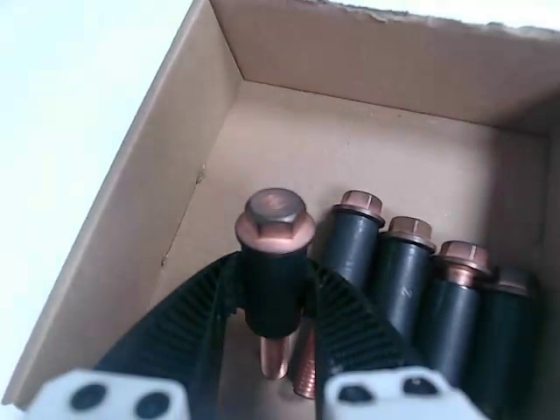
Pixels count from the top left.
How far away from the viewer does the point at [138, 224] sit? A rough figure will do. 172 millimeters
Can you estimate how far the box floor at [289, 132] is from the point at [399, 222]? A rough figure will do. 78 millimeters
How far is the box floor at [289, 132] from me, looking through this camera? A rough figure will do. 202 millimeters
